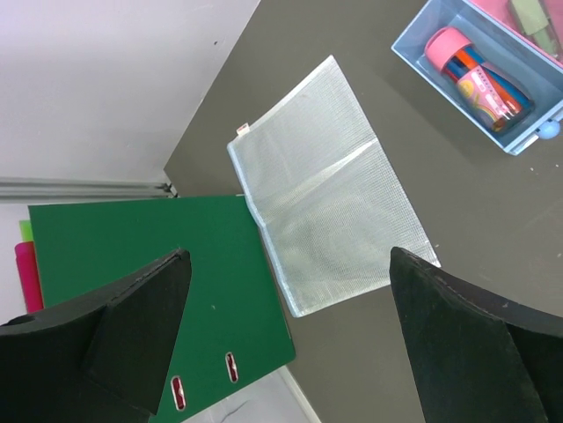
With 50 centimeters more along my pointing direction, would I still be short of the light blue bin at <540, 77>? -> Nope.
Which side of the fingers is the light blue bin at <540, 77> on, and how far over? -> Right: 25.6 centimeters.
